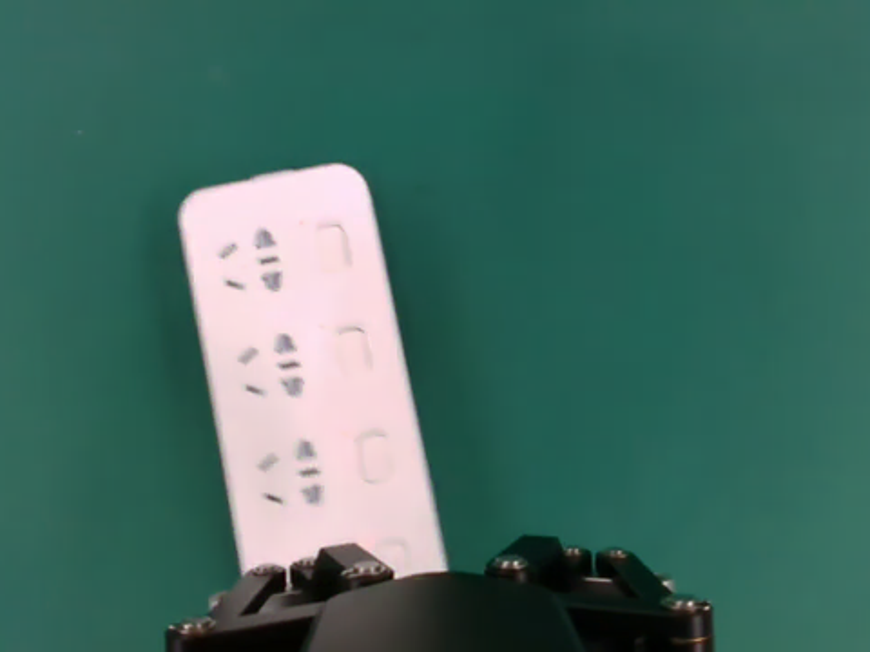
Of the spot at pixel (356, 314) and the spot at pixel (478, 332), the spot at pixel (478, 332) is lower.
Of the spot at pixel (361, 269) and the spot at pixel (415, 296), the spot at pixel (361, 269) is higher.
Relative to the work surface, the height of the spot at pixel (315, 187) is 2.8 cm.
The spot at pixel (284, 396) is 2.7 cm above the work surface.
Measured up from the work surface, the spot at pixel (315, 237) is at 2.8 cm.
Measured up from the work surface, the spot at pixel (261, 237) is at 2.8 cm.
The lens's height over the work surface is 34.2 cm.
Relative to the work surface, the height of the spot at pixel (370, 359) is 2.7 cm.
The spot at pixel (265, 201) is 2.8 cm above the work surface.
